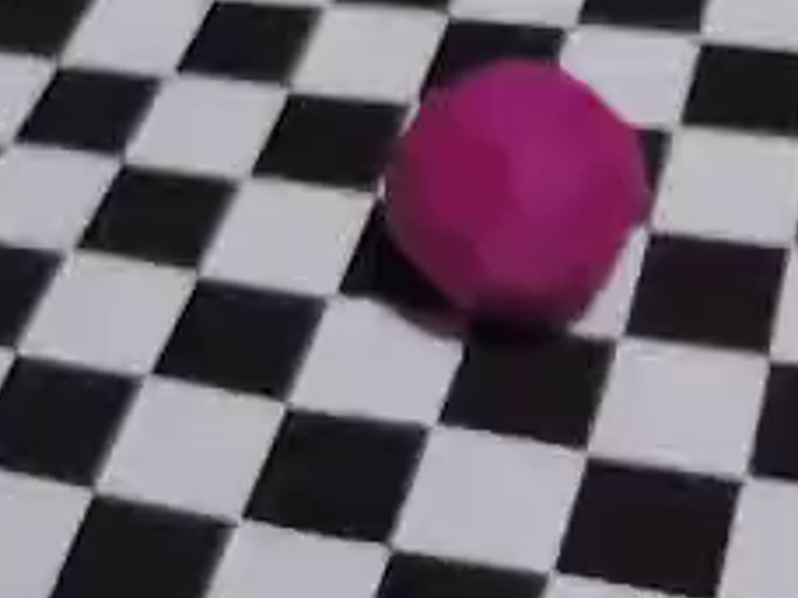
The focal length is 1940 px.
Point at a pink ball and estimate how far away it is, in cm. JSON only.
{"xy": [519, 176], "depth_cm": 23.6}
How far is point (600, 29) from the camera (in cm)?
29.5
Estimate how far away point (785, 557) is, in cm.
23.1
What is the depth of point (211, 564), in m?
0.231
